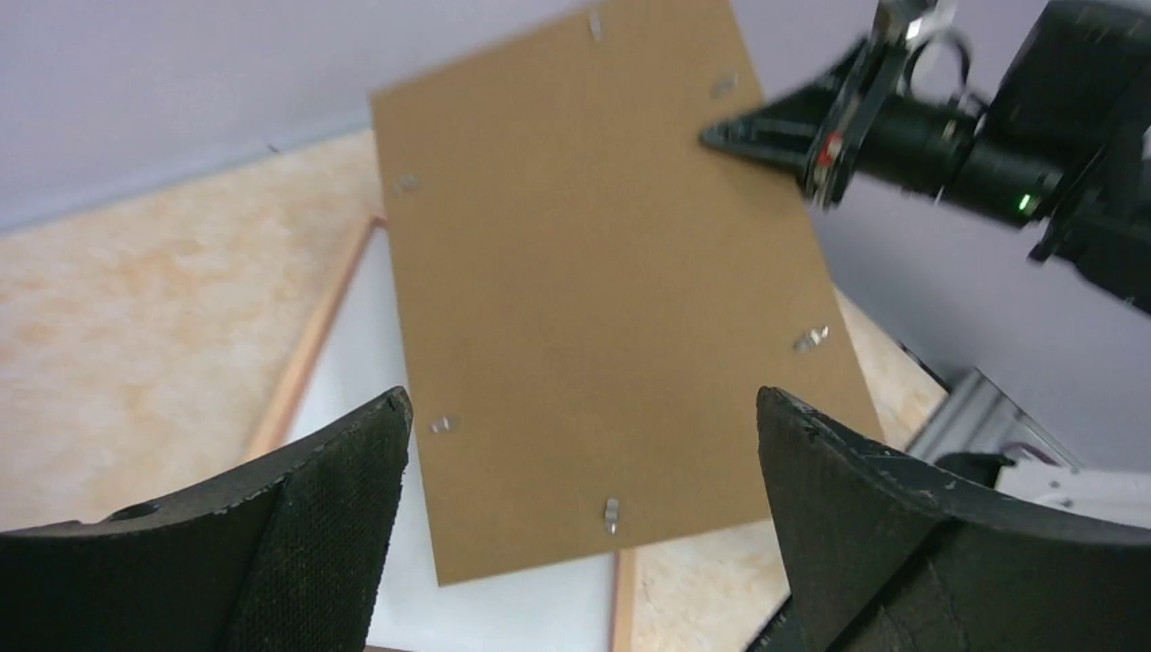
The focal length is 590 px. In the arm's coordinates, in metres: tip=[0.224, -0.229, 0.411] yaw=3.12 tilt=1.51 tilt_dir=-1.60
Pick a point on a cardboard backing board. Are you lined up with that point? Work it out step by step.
Cardboard backing board: at (612, 284)
Going straight down, the gripper lands at: (469, 642)
Gap right in the picture ~ 0.059 m
Gap up in the picture ~ 0.196 m
Picture right, in the arm's axes = (cos(yaw), sin(yaw)) = (cos(3.12), sin(3.12)) = (-1.000, 0.022)
Picture up, in the arm's axes = (-sin(yaw), cos(yaw)) = (-0.022, -1.000)
Move = gap right * picture right + gap up * picture up = 0.059 * (-1.000, 0.022) + 0.196 * (-0.022, -1.000) = (-0.063, -0.195) m
New position = tip + move = (0.224, -0.229) + (-0.063, -0.195) = (0.161, -0.424) m
Length of the move = sqrt((-0.063)**2 + (-0.195)**2) = 0.205 m
Lined up (within 0.02 m)? 0.205 >= 0.02, so no
